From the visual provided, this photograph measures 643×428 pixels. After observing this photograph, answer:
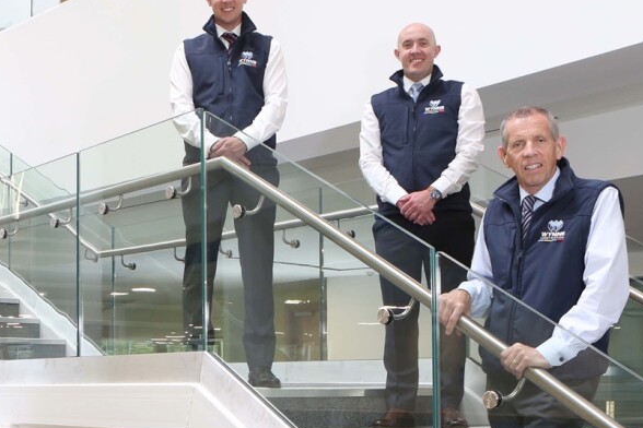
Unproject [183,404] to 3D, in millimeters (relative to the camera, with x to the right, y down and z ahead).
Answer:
(-498, 688, 3742)

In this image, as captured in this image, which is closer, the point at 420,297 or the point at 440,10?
the point at 420,297

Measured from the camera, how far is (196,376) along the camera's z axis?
3718mm

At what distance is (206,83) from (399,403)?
5.91 feet

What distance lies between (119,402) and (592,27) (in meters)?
3.26

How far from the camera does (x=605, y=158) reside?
6.50 metres

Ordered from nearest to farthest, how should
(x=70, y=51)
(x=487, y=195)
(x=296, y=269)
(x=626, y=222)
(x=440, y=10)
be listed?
(x=296, y=269), (x=487, y=195), (x=440, y=10), (x=626, y=222), (x=70, y=51)

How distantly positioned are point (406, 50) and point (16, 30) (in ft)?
22.8

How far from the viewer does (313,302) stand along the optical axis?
11.7ft

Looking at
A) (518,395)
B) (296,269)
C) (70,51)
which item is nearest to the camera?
(518,395)

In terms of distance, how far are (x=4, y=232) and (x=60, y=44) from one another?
16.0 ft

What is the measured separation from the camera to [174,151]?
12.6 ft

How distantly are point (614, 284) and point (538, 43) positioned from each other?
11.2ft

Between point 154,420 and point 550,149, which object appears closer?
point 550,149

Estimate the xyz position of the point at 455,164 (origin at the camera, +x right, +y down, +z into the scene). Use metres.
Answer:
(0.52, -0.19, 4.04)

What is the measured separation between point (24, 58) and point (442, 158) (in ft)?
22.8

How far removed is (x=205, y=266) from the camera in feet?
12.0

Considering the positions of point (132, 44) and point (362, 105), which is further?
point (132, 44)

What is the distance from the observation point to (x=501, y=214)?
3.09 meters

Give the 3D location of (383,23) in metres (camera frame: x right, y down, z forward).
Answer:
(0.40, -1.25, 6.88)

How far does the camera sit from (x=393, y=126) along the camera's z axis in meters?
4.24

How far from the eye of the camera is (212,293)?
143 inches

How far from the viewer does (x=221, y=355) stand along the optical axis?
143 inches
